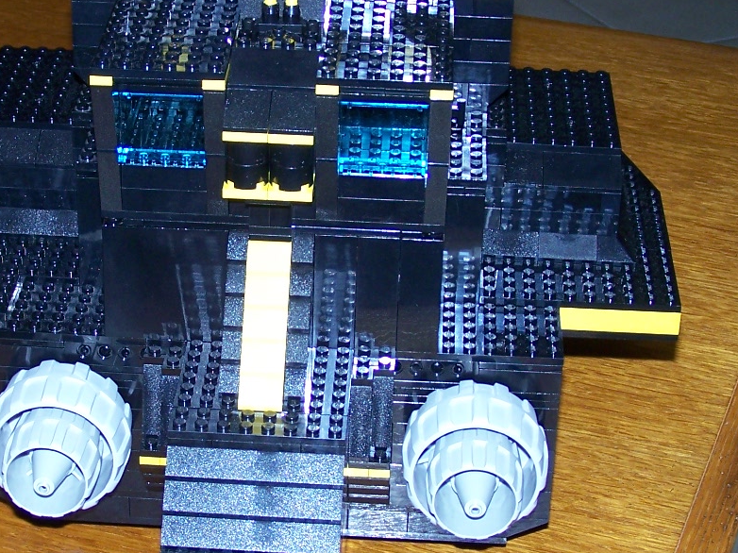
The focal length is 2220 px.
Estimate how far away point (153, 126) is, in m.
0.79
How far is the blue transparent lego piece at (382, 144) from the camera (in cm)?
79.0
